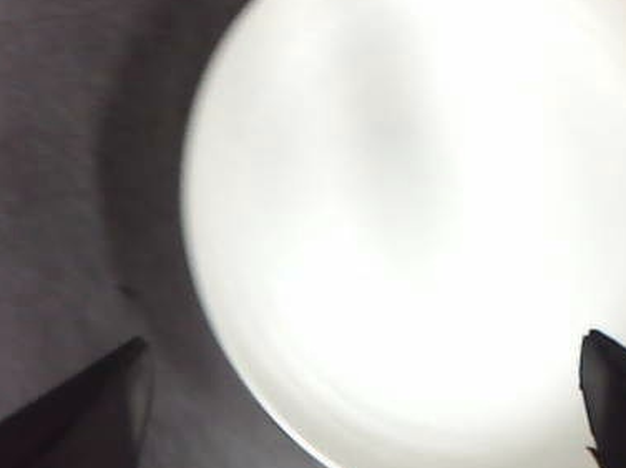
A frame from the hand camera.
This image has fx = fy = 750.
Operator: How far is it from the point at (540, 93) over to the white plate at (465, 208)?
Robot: Roughly 2.2in.
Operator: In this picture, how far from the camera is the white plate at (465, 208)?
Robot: Roughly 11.1in.
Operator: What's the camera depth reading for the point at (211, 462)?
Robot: Roughly 10.3in.
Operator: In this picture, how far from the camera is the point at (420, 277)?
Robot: Roughly 10.9in.
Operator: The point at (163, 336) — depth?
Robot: Roughly 10.4in.
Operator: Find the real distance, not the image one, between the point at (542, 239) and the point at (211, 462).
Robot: Roughly 5.6in.
